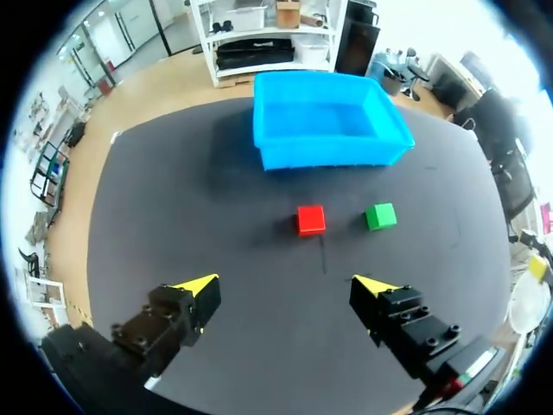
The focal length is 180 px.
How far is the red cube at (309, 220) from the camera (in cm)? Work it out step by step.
True size ≈ 3.3 cm
Opposite edges: (296, 221), (324, 220)
Size in the image = √((324 - 296)² + (221 - 220)²) = 28 px
Distance = focal length × true size / size in the image = 180 × 3.3 / 28 = 21.2 cm
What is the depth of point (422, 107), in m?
1.385
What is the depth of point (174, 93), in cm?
134.7
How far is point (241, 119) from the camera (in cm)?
29.9
